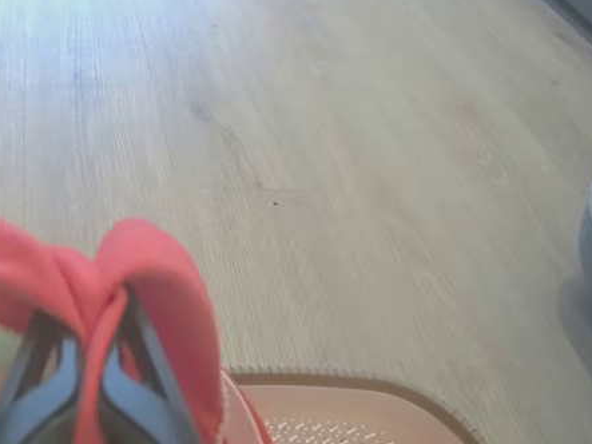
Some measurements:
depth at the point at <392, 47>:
120.2 cm
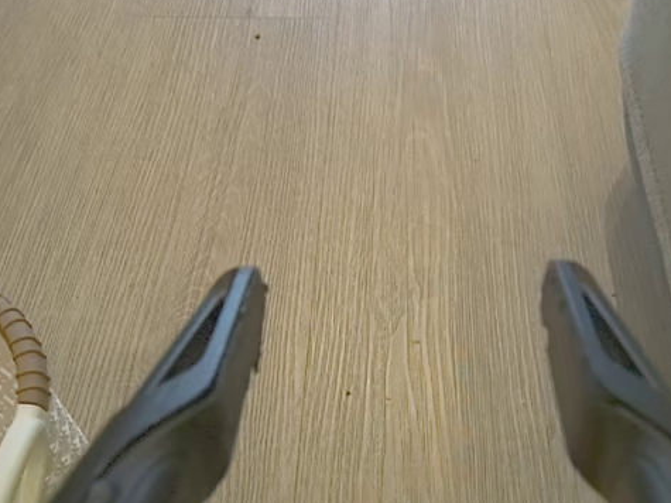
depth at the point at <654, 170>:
32.5 cm
